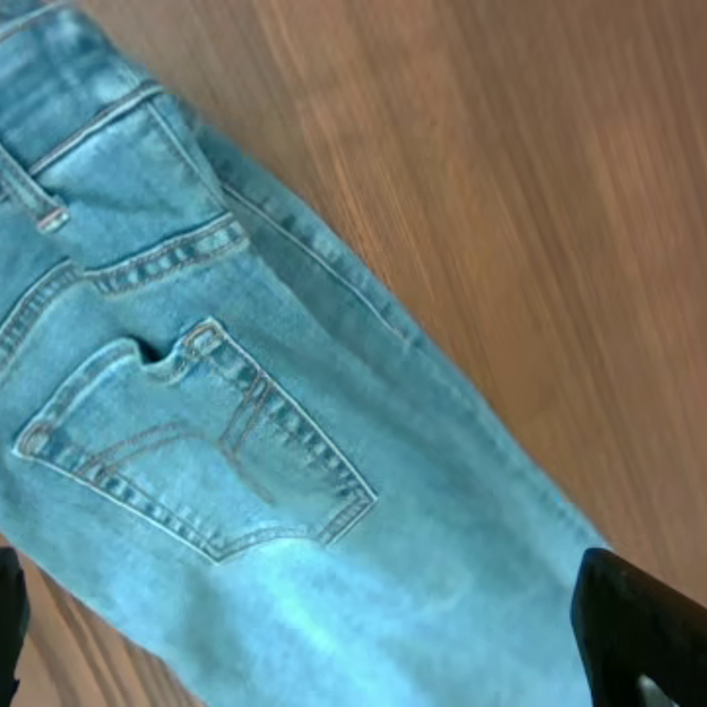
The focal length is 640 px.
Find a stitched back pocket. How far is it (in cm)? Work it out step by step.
Location: (179, 433)
Edge pixels: (88, 359), (270, 541)
Size in the image = √((270 − 88)² + (541 − 359)²) = 257 px
True size ≈ 12.9 cm
Distance from the camera = focal length × true size / size in the image = 640 × 12.9 / 257 = 32.1 cm
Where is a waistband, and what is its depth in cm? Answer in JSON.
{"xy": [10, 126], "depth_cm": 25.1}
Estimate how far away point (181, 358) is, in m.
0.290
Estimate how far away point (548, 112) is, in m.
0.385
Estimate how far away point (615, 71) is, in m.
0.402
